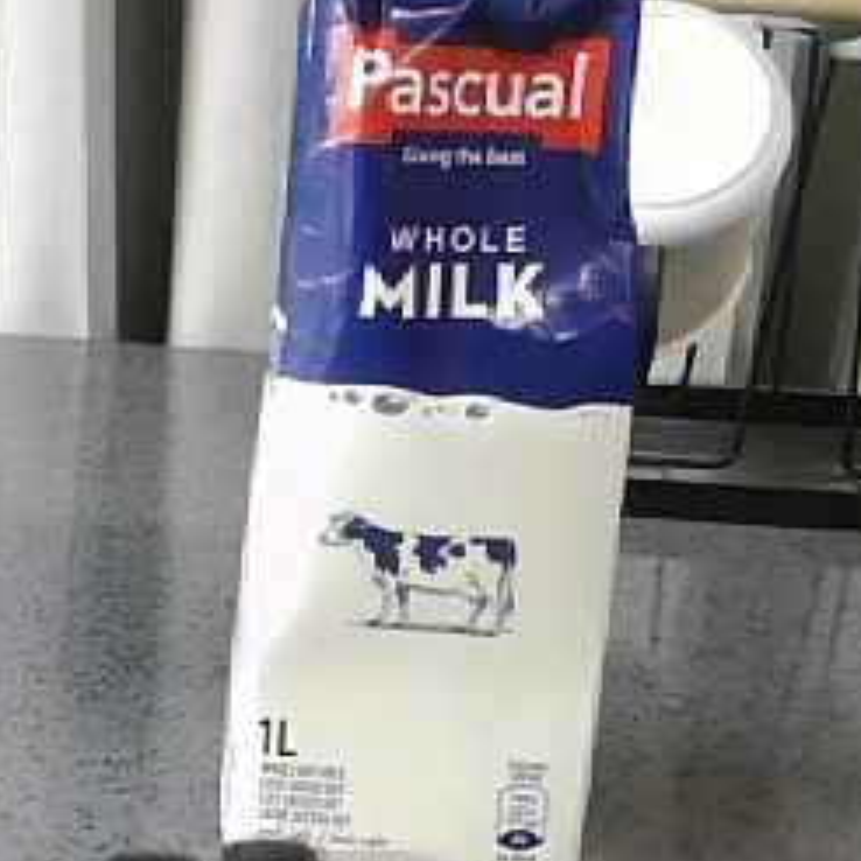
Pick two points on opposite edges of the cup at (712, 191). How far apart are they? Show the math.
True size ≈ 9.9 cm
Edge pixels: (712, 15), (712, 323)
Size in the image = 323 - 15 = 308 px
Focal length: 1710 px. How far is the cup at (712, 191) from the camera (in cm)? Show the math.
Depth = focal length * true size / size in the image = 1710 * 9.9 / 308 = 55.0 cm
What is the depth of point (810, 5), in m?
0.589
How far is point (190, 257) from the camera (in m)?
0.776
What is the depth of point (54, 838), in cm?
37.2
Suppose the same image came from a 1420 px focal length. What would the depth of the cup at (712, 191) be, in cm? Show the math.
Depth = focal length * true size / size in the image = 1420 * 9.9 / 308 = 45.6 cm
